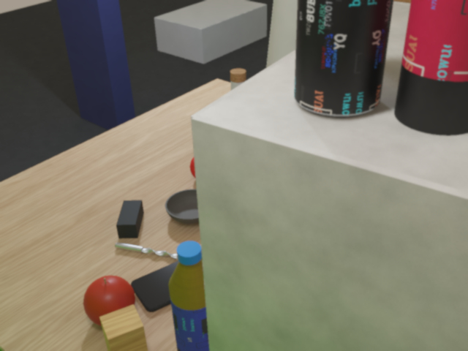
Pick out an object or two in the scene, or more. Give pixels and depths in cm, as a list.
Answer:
- bowl (183, 206): 102.3 cm
- block (123, 330): 69.1 cm

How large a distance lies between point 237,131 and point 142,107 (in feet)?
9.228

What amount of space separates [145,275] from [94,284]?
11.2cm

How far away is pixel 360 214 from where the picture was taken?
1.140 ft

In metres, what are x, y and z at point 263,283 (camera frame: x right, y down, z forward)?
(0.025, 0.090, 0.438)

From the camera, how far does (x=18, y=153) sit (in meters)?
2.693

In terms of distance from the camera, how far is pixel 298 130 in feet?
1.230

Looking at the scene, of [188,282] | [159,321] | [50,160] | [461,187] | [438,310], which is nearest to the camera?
[461,187]

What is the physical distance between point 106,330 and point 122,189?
0.438m

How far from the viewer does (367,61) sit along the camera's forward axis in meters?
0.363

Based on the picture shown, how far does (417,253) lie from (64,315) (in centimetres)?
62.2

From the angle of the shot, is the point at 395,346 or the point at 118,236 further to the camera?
the point at 118,236

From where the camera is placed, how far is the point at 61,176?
1136 mm

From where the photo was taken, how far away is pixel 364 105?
382 mm

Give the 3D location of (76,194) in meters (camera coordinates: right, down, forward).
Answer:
(-0.322, 0.040, 1.076)

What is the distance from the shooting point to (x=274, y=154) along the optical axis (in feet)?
1.198

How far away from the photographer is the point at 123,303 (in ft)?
2.474

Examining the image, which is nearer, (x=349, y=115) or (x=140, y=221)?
(x=349, y=115)
